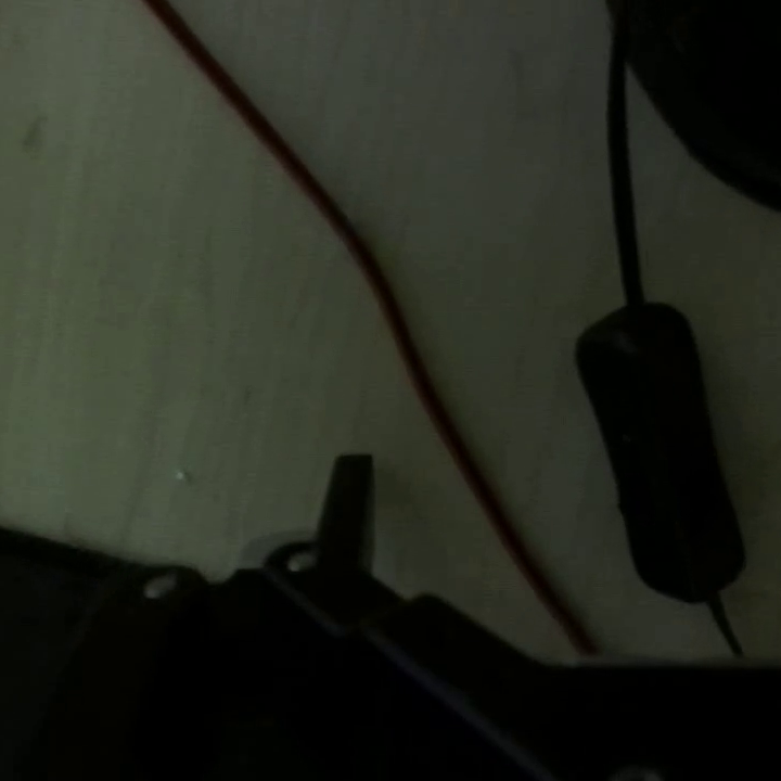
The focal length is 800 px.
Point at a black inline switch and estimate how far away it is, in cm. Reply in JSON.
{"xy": [637, 350], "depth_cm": 14.5}
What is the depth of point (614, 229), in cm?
15.6
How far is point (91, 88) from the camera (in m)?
0.141
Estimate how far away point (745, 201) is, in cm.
15.8
